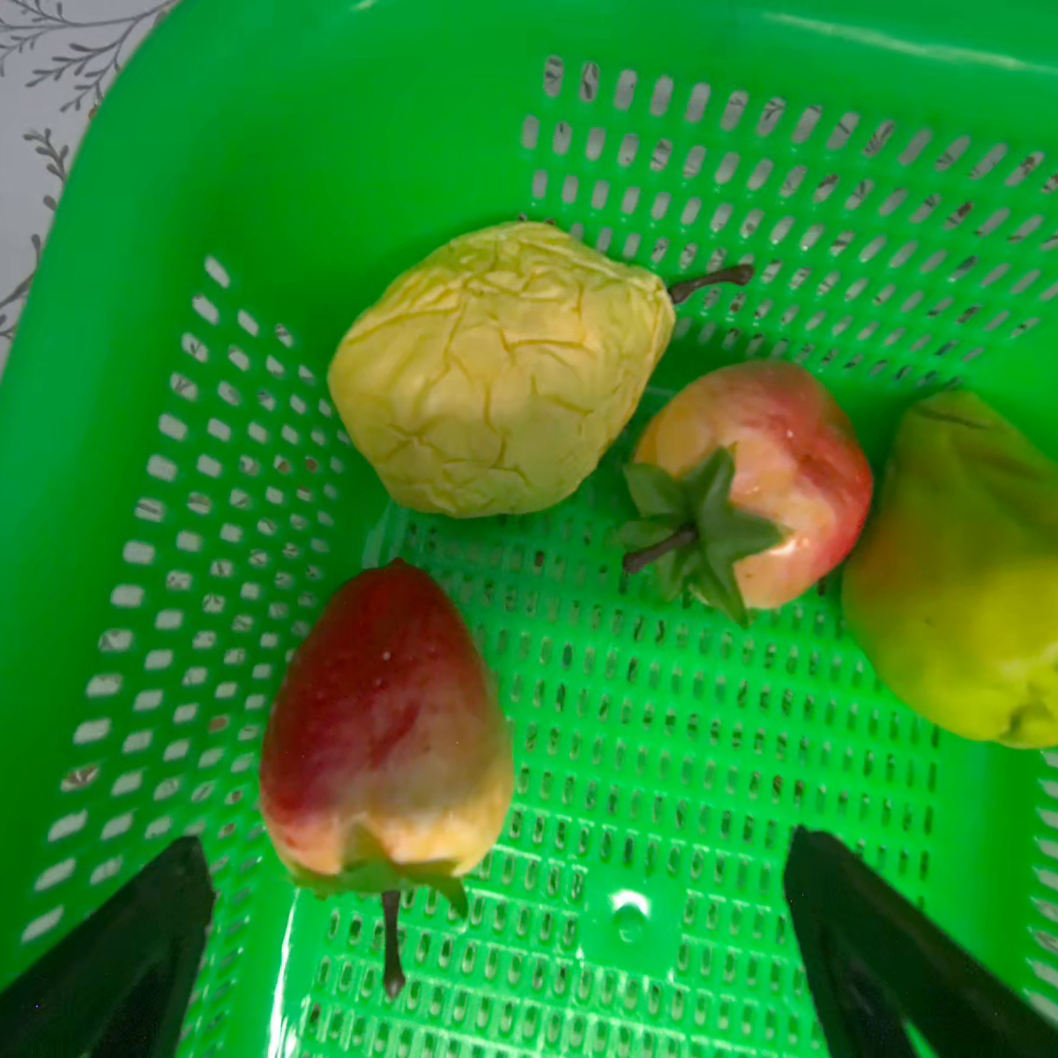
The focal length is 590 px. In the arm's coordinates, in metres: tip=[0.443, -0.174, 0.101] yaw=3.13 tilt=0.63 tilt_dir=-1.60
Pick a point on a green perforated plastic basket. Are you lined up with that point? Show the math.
Green perforated plastic basket: pixel (1031, 200)
Going straight down, the gripper lands at: (491, 803)
Offset right in the picture: about 0.109 m
Offset up in the picture: about 0.116 m
Picture right, in the arm's axes = (cos(yaw), sin(yaw)) = (cos(3.13), sin(3.13)) = (-1.000, 0.012)
Picture up, in the arm's axes = (-sin(yaw), cos(yaw)) = (-0.012, -1.000)
Move = offset right * picture right + offset up * picture up = 0.109 * (-1.000, 0.012) + 0.116 * (-0.012, -1.000) = (-0.110, -0.115) m
New position = tip + move = (0.443, -0.174) + (-0.110, -0.115) = (0.333, -0.289) m
Length of the move = sqrt((-0.110)^2 + (-0.115)^2) = 0.159 m
Lined up (within 0.02 m)? 0.159 >= 0.02, so no
